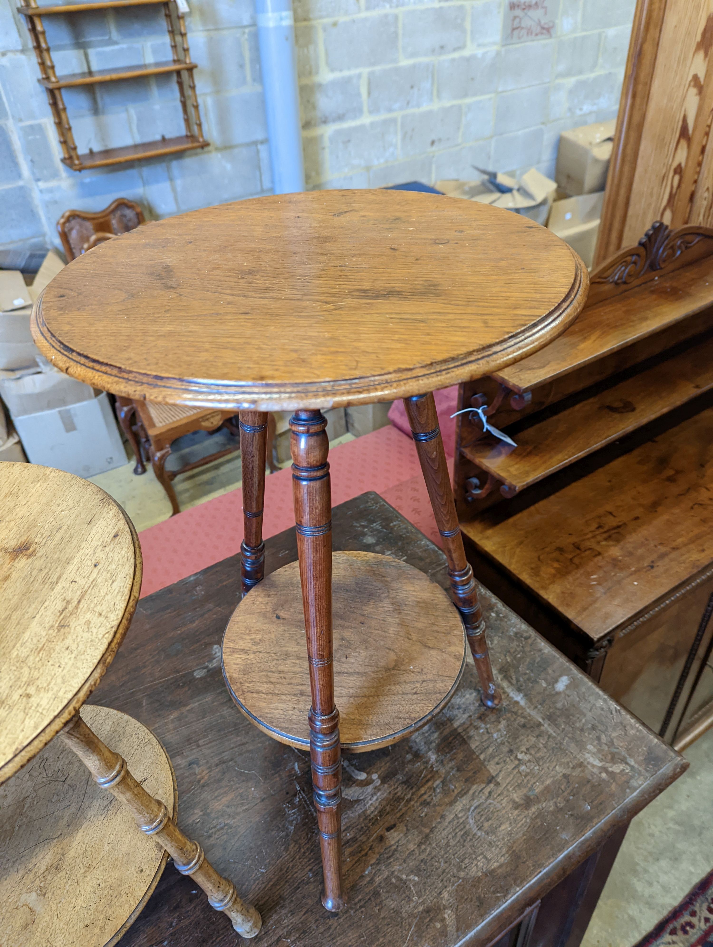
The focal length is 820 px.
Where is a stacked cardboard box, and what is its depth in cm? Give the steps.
Position in the image: (581, 186)
Opposite edges: (585, 263), (589, 125)
Apparent size = √((589 - 585)² + (263 - 125)²) = 138 px
True size ≈ 51.8 cm
Distance = focal length × true size / apparent size = 820 × 51.8 / 138 = 307.8 cm
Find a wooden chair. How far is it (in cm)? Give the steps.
Position in the image: (148, 416)
Opposite edges: (82, 211), (179, 509)
Apparent size = √((179 - 82)² + (509 - 211)²) = 313 px
True size ≈ 91.5 cm
Distance = focal length × true size / apparent size = 820 × 91.5 / 313 = 239.7 cm
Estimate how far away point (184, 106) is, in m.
2.378
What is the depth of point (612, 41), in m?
3.150
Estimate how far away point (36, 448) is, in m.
2.464
